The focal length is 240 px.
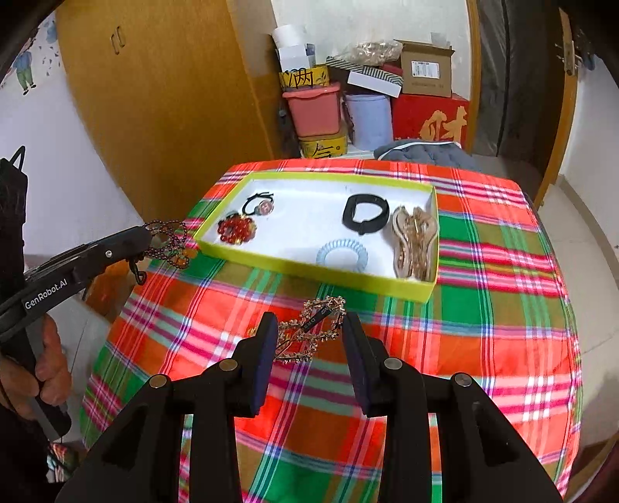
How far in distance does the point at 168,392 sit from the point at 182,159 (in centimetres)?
90.9

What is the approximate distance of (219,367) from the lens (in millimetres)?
75

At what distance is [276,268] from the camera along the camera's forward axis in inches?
9.93

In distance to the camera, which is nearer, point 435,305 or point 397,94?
point 435,305

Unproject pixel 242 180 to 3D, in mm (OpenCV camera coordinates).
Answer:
(-101, -125, 349)

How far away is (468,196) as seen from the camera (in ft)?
0.939

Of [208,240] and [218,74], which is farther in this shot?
[218,74]

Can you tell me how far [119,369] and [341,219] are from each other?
1.135 ft

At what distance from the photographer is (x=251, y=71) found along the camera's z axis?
534 mm

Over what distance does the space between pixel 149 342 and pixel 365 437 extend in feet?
0.817

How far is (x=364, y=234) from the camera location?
27.0cm

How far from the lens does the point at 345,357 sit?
18.9 cm

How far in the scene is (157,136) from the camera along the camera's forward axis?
661 mm

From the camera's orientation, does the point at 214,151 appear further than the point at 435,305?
Yes

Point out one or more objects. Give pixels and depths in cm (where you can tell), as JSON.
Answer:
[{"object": "yellow tray", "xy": [310, 267], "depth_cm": 22.4}, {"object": "gold hair clip", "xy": [312, 329]}]

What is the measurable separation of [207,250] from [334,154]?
803mm

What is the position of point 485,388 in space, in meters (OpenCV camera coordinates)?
(0.152, 0.109, 0.138)

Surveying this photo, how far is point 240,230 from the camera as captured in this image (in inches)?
11.42
